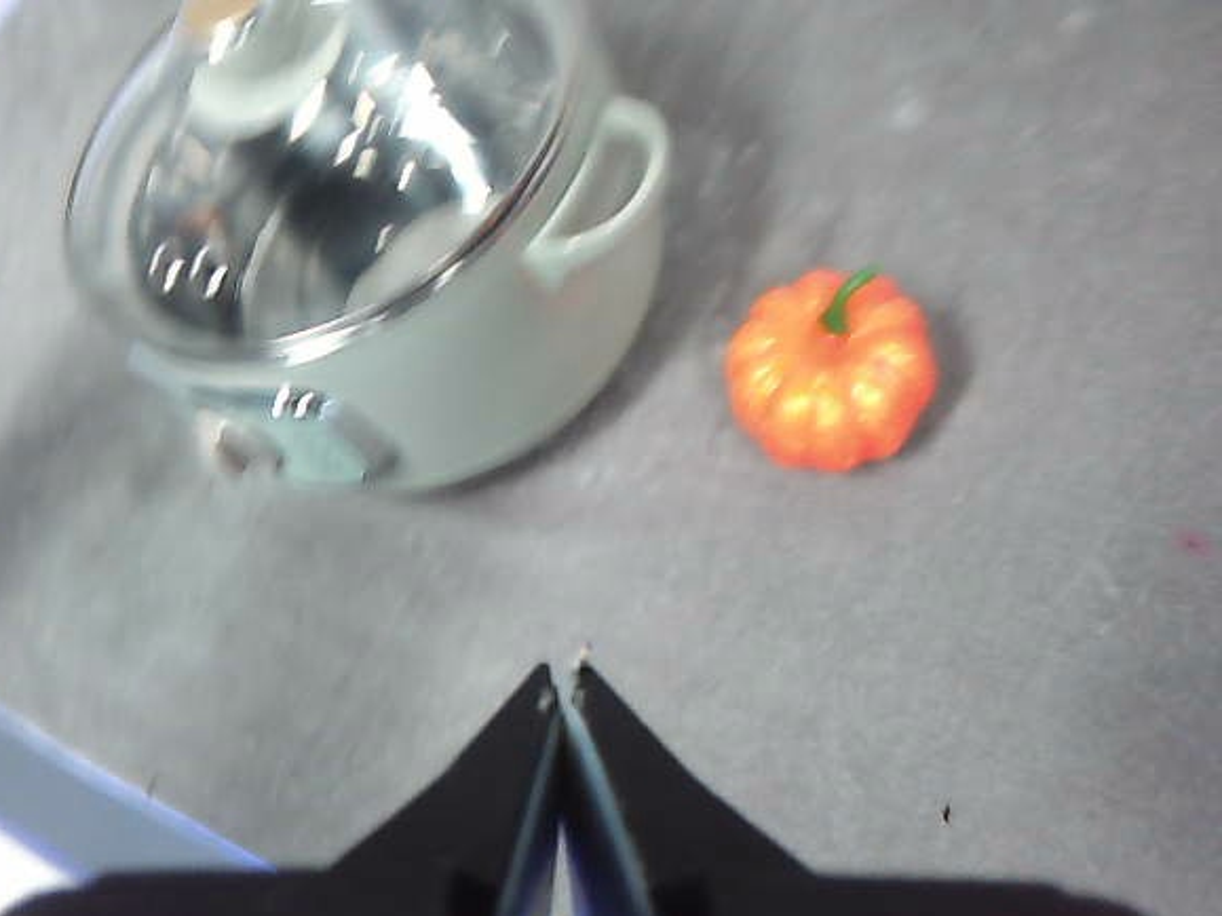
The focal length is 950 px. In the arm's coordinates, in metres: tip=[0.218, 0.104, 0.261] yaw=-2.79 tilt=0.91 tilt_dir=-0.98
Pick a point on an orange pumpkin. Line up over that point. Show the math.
Orange pumpkin: pixel (830, 364)
Spot straight below the gripper: (759, 900)
Offset right in the picture ≈ 0.051 m
Offset up in the picture ≈ 0.182 m
Picture right, in the arm's axes = (cos(yaw), sin(yaw)) = (cos(-2.79), sin(-2.79)) = (-0.939, -0.344)
Picture up, in the arm's axes = (-sin(yaw), cos(yaw)) = (0.344, -0.939)
Move = offset right × picture right + offset up × picture up = 0.051 × (-0.939, -0.344) + 0.182 × (0.344, -0.939) = (0.015, -0.188) m
Target = tip + move = (0.218, 0.104) + (0.015, -0.188) = (0.233, -0.084) m
Length of the move = √(0.015² + (-0.188)²) = 0.189 m
Already lined up (within 0.02 m)? 0.189 ≥ 0.02, so no
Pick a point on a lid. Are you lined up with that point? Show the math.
Lid: pixel (300, 159)
Spot straight below the gripper: (759, 900)
Offset right in the picture ≈ -0.194 m
Offset up in the picture ≈ 0.353 m
Picture right, in the arm's axes = (cos(yaw), sin(yaw)) = (cos(-2.79), sin(-2.79)) = (-0.939, -0.344)
Picture up, in the arm's axes = (-sin(yaw), cos(yaw)) = (0.344, -0.939)
Move = offset right × picture right + offset up × picture up = -0.194 × (-0.939, -0.344) + 0.353 × (0.344, -0.939) = (0.304, -0.265) m
Target = tip + move = (0.218, 0.104) + (0.304, -0.265) = (0.522, -0.161) m
Length of the move = √(0.304² + (-0.265)²) = 0.403 m
Lined up (within 0.02 m)? 0.403 ≥ 0.02, so no
